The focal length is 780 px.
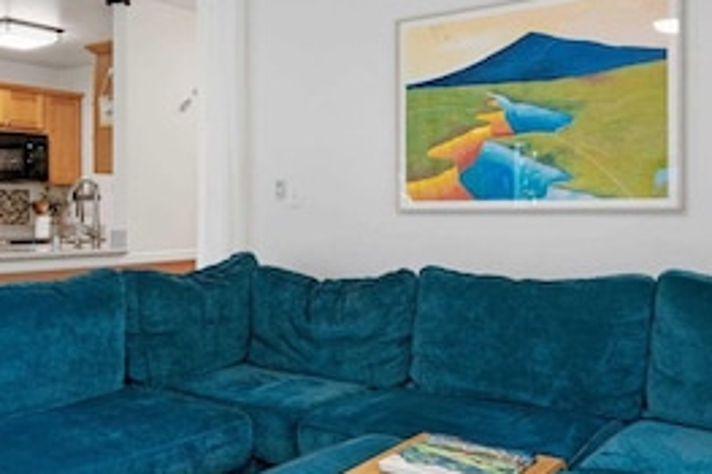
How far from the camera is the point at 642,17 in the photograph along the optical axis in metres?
2.97

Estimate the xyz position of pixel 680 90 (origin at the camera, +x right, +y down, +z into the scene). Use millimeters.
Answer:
(1150, -525, 2907)

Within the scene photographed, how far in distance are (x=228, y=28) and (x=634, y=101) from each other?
2.05 meters

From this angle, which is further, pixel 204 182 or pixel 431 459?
pixel 204 182

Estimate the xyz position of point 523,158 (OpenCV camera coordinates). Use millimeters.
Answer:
(664, -318, 3226)

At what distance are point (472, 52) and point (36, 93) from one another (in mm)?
4531

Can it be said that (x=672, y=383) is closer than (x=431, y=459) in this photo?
No

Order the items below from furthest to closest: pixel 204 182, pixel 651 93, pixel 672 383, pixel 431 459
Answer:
1. pixel 204 182
2. pixel 651 93
3. pixel 672 383
4. pixel 431 459

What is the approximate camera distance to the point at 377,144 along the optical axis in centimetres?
364

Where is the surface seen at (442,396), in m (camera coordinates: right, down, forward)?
(0.29, 0.56, 2.78)

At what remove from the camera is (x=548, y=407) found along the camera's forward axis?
2636 mm

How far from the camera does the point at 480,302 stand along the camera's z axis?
9.34 ft

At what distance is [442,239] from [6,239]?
4.51 m

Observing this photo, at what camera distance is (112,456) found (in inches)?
84.8

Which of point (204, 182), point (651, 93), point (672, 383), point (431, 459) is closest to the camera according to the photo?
point (431, 459)

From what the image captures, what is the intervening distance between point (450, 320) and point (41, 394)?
1448mm

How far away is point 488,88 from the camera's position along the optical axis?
10.8 ft

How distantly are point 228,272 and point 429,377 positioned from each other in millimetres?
1039

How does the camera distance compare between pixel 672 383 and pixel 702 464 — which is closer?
pixel 702 464

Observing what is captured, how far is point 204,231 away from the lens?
408 centimetres

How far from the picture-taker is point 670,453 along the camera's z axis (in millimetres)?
2158

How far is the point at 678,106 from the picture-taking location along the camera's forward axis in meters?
2.91

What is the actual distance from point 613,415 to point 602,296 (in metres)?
0.38
